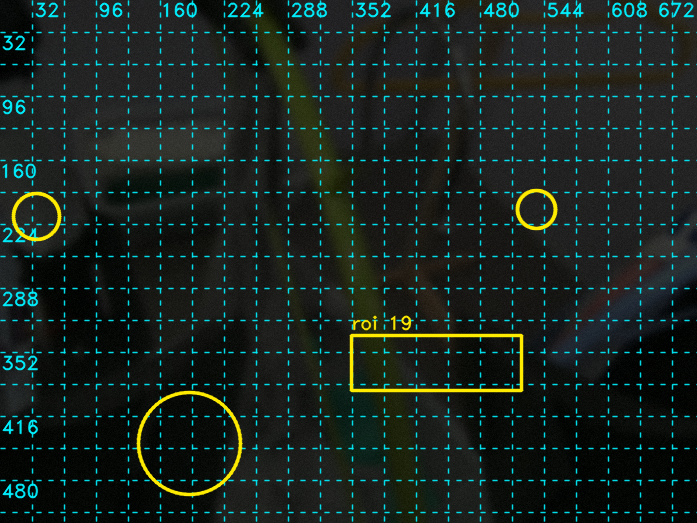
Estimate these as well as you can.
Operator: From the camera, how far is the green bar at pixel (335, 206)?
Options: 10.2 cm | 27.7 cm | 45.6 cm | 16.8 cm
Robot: 16.8 cm
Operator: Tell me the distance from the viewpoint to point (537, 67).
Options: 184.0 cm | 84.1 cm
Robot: 84.1 cm
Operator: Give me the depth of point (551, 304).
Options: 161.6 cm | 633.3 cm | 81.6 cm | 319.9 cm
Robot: 81.6 cm
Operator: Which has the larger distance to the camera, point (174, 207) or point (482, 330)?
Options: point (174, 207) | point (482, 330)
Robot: point (174, 207)
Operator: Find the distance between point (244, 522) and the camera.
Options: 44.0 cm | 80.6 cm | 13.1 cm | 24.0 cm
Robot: 44.0 cm
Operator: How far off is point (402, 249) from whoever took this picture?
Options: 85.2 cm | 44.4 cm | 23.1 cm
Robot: 85.2 cm
